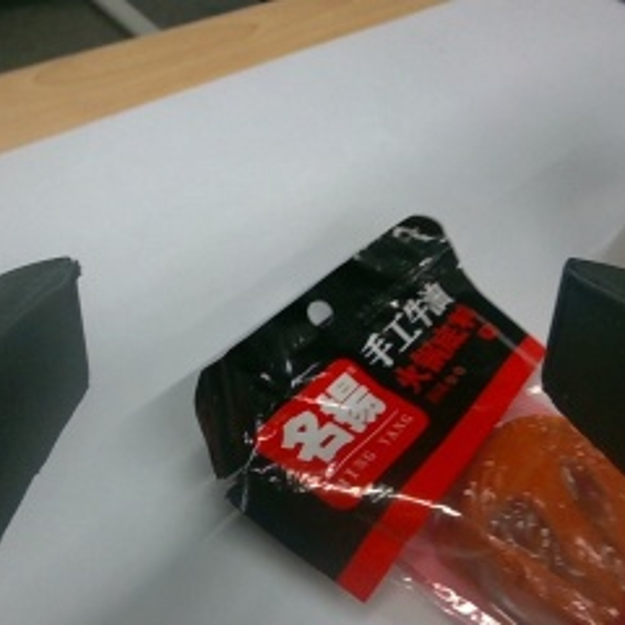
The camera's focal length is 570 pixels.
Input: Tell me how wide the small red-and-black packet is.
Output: about 6.6 cm
